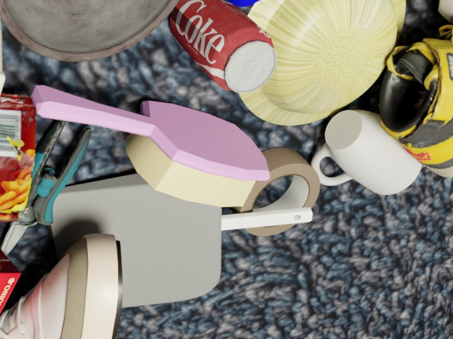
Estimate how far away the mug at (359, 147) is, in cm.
72.2
